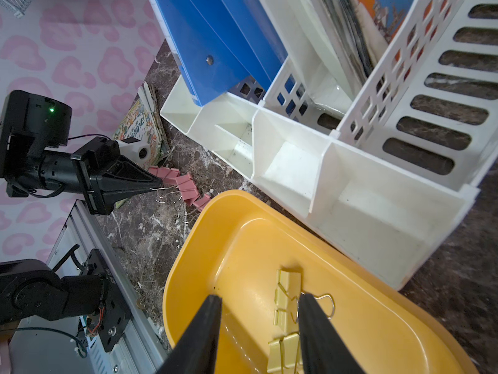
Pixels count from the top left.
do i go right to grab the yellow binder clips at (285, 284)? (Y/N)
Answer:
Y
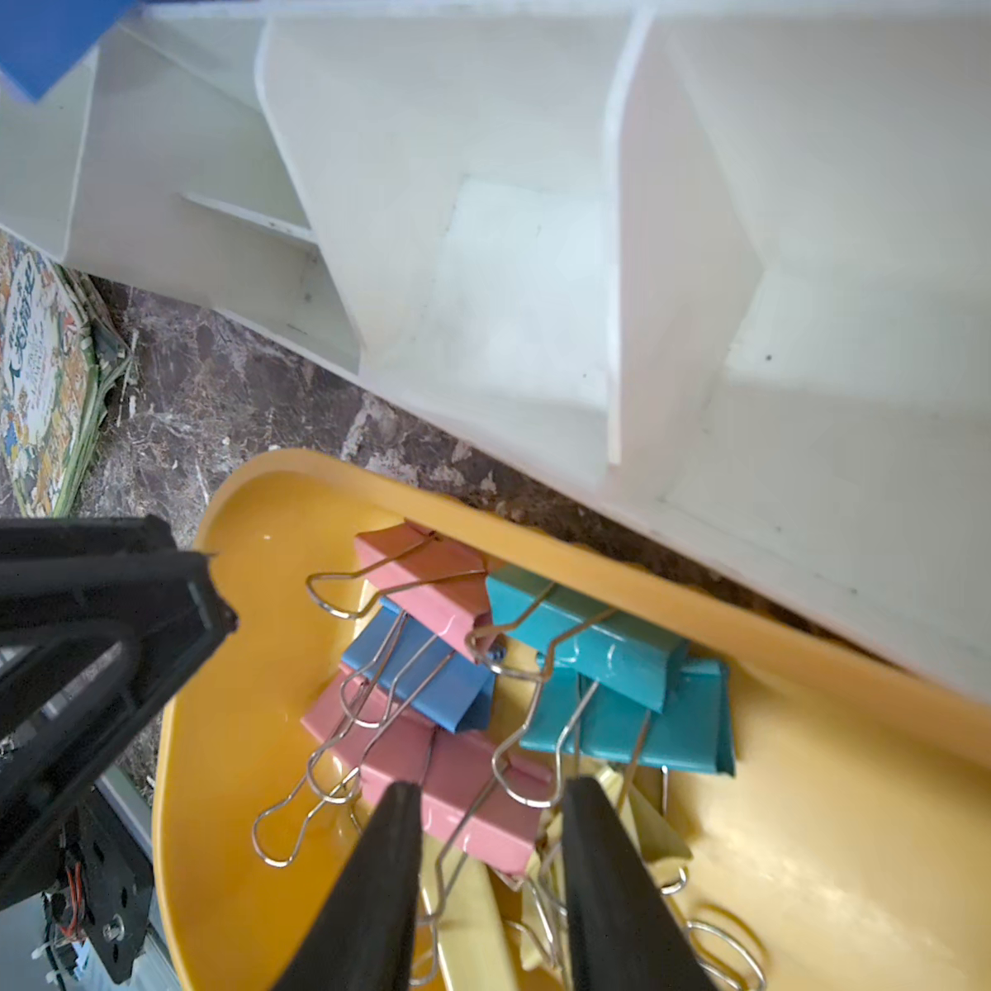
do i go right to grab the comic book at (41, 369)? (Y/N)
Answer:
N
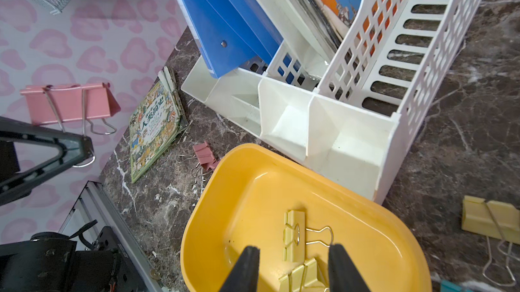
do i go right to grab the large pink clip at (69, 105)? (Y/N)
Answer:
N
